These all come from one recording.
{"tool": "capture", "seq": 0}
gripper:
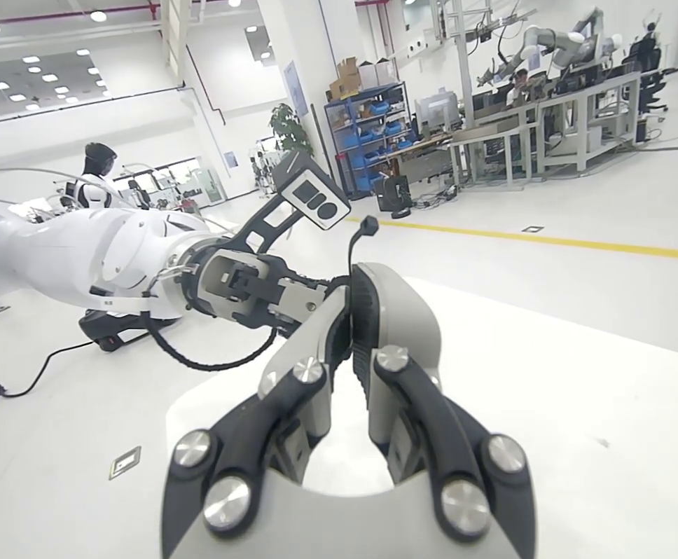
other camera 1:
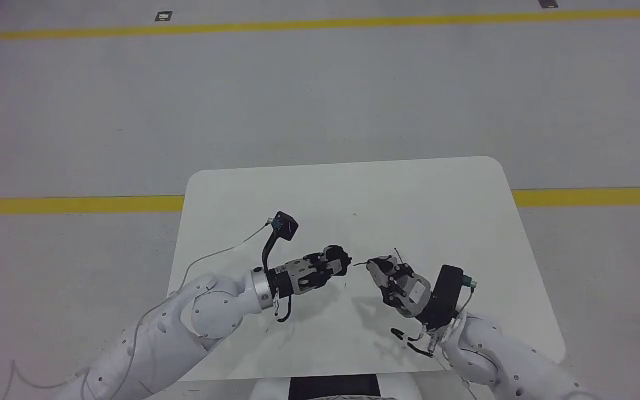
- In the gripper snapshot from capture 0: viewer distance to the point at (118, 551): 1.1 meters
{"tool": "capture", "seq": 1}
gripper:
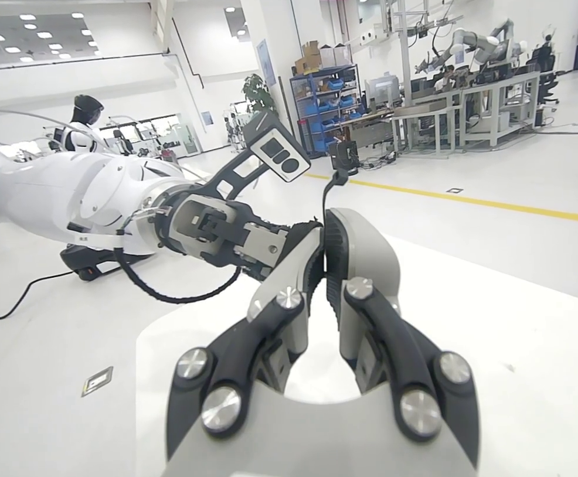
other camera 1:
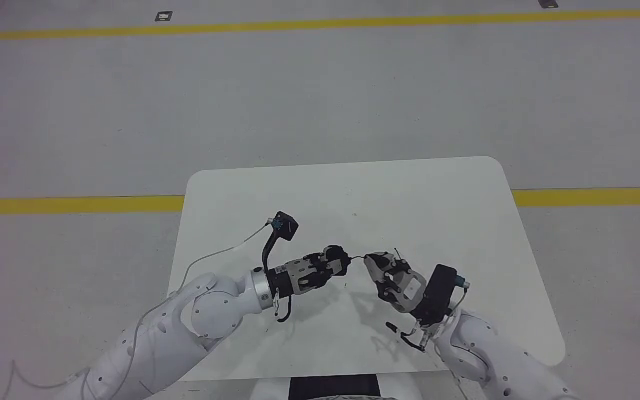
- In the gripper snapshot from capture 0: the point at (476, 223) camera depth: 2.8 meters
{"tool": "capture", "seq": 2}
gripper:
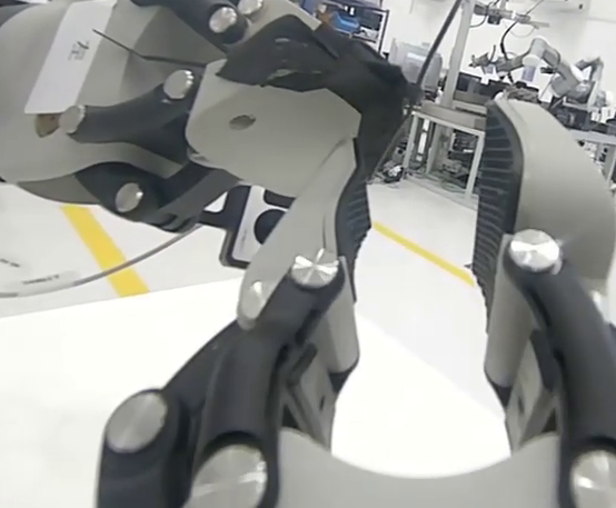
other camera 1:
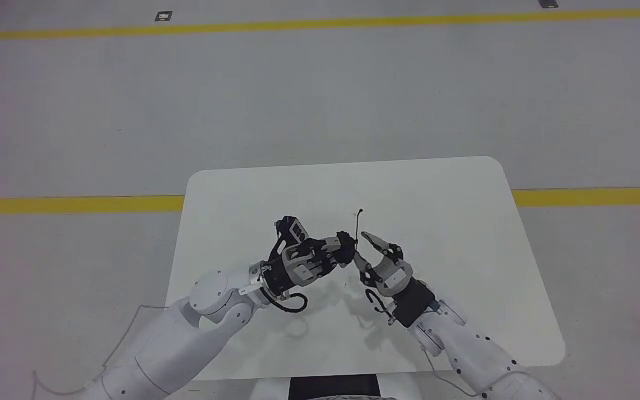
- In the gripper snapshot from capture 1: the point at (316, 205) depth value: 3.0 meters
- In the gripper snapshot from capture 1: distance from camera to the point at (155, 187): 0.3 meters
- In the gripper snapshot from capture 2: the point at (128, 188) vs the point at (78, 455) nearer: the point at (128, 188)
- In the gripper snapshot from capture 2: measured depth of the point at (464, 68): 4.5 meters
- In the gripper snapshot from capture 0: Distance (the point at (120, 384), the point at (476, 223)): 3.1 meters
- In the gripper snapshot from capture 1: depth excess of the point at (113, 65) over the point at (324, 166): 1.7 meters
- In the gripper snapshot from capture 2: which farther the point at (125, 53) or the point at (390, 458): the point at (390, 458)
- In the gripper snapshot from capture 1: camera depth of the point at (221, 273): 2.2 meters
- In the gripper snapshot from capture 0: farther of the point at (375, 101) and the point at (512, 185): the point at (375, 101)
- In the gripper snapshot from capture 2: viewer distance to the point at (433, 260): 2.7 meters
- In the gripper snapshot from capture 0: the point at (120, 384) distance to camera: 2.2 meters
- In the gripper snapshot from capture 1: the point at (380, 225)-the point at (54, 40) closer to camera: the point at (380, 225)
